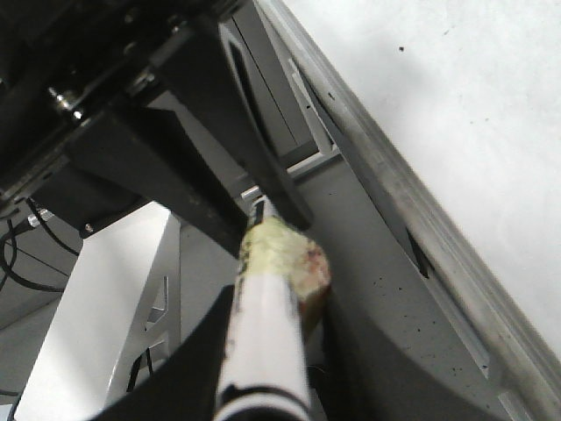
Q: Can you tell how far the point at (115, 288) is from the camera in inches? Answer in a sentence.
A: That's 17.3 inches.
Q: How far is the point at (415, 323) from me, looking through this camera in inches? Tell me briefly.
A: Estimated at 43.8 inches.
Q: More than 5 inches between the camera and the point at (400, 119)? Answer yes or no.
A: Yes
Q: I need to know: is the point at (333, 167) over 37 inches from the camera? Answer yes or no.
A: Yes
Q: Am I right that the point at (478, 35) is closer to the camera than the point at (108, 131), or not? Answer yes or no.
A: No
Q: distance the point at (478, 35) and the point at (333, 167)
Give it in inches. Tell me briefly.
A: About 51.8 inches apart.
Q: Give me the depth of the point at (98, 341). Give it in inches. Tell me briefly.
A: 17.4 inches from the camera.
